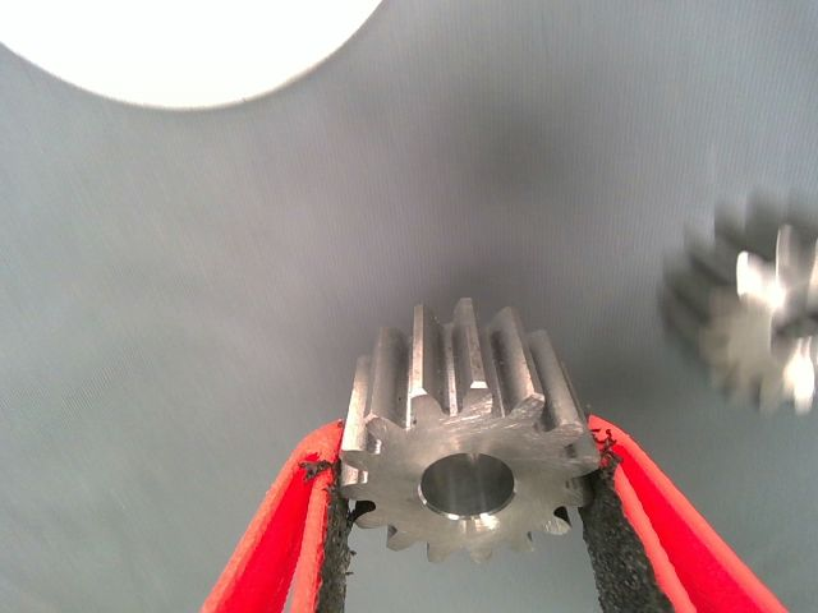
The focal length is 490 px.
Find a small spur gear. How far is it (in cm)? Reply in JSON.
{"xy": [743, 300], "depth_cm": 13.1}
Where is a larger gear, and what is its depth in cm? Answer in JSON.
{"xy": [469, 447], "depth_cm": 7.5}
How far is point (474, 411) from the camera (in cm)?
7.2
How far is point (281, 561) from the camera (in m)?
0.07
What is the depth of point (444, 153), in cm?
13.4
